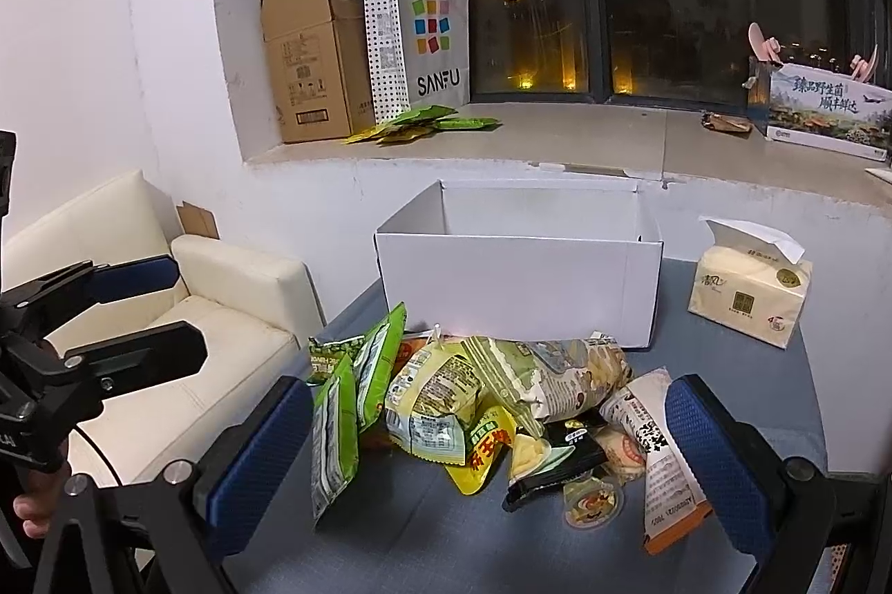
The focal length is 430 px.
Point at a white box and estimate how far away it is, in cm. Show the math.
Position in the image: (501, 258)
Opposite edges: (376, 246), (659, 265)
Apparent size = sqrt((659 - 376)**2 + (265 - 246)**2) = 284 px
Real size ~ 28.6 cm
Distance from the camera = focal length * real size / apparent size = 430 * 28.6 / 284 = 43.3 cm
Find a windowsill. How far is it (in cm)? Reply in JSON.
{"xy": [648, 143], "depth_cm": 66.6}
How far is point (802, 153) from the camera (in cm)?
60.3
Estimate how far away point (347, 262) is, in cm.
89.0
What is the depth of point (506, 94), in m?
1.145
